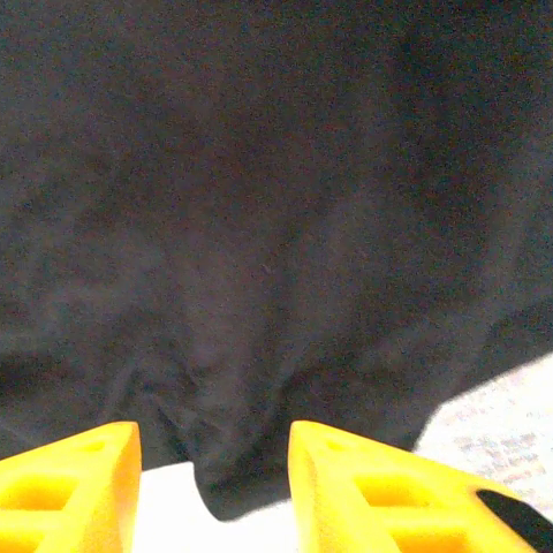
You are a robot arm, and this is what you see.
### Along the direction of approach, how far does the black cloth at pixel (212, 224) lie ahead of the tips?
80 millimetres.

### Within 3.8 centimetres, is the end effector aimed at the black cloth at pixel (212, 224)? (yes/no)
Yes.

